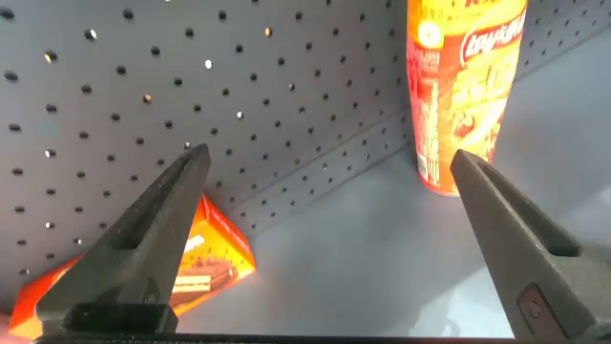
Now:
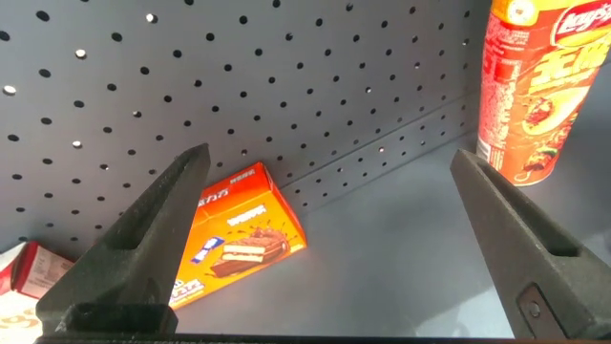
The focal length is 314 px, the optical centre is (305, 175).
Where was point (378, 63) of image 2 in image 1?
[308, 84]
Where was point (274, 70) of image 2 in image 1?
[198, 98]
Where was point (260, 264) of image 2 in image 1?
[207, 292]
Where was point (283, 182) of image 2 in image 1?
[225, 208]
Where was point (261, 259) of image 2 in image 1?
[208, 287]
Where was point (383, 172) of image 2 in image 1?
[330, 188]
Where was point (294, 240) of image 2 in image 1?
[241, 265]
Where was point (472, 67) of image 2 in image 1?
[403, 82]
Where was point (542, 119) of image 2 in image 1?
[468, 132]
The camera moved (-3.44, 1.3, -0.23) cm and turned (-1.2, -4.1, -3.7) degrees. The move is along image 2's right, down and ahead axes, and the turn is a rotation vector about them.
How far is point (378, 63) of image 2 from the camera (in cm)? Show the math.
In image 1: (308, 84)
Lens distortion: small
Without the rotation = (308, 84) rotated by (1.2, 4.1, 3.7) degrees = (337, 78)
Shift in x = 337 − 378 = -41 px
Pixels from centre = 337 − 305 = 32 px
Depth = (focal length × move right − pixels from centre × move ahead) ÷ shift = (314 × (-3.44) − 32 × (-0.23)) ÷ (-41) = (-1080.16 − (-7.36)) ÷ (-41) = -1072.8 ÷ (-41) = 26.2 cm
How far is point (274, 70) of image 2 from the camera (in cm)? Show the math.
In image 1: (198, 98)
Lens distortion: small
Without the rotation = (198, 98) rotated by (1.2, 4.1, 3.7) degrees = (227, 87)
Shift in x = 227 − 274 = -47 px
Pixels from centre = 227 − 305 = -78 px
Depth = (focal length × move right − pixels from centre × move ahead) ÷ shift = (314 × (-3.44) − (-78) × (-0.23)) ÷ (-47) = (-1080.16 − 17.94) ÷ (-47) = -1098.1 ÷ (-47) = 23.4 cm
